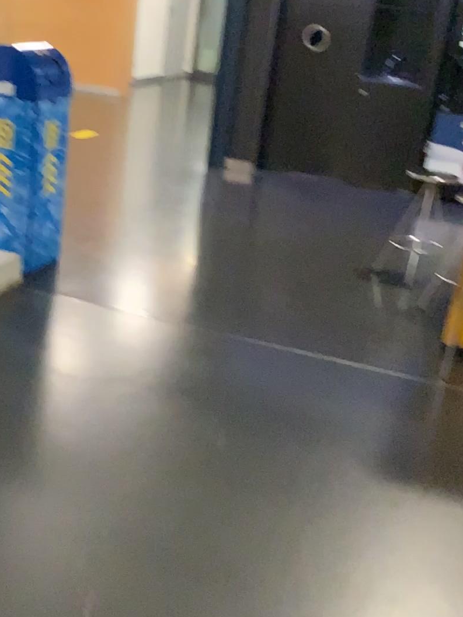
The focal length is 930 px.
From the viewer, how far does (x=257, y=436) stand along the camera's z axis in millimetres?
3253

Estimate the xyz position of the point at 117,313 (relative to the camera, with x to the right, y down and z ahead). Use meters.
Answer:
(-0.52, 0.02, 4.20)

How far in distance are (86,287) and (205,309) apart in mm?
592

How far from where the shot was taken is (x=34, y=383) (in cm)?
340

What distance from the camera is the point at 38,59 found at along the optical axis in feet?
14.5

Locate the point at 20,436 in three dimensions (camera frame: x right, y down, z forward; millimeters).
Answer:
(-691, 420, 3007)

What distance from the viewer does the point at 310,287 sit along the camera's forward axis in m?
4.92

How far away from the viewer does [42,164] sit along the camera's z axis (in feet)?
14.8

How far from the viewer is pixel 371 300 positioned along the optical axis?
486cm

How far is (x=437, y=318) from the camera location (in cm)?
476

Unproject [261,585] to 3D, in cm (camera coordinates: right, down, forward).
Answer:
(8, 73, 243)

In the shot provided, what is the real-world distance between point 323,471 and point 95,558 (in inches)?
36.9

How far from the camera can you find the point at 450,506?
2976mm

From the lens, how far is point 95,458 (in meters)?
2.94
